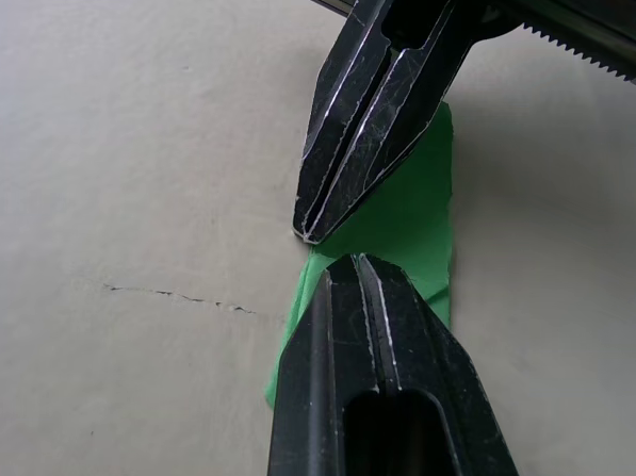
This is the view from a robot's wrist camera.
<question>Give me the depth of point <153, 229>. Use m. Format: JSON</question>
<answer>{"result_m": 0.105}</answer>
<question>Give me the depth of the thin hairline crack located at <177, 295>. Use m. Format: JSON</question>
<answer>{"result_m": 0.097}</answer>
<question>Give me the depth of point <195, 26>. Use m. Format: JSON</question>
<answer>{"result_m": 0.147}</answer>
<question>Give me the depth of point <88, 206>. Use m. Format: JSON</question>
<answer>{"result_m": 0.105}</answer>
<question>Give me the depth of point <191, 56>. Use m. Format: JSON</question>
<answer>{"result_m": 0.138}</answer>
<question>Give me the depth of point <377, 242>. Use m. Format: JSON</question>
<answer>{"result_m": 0.112}</answer>
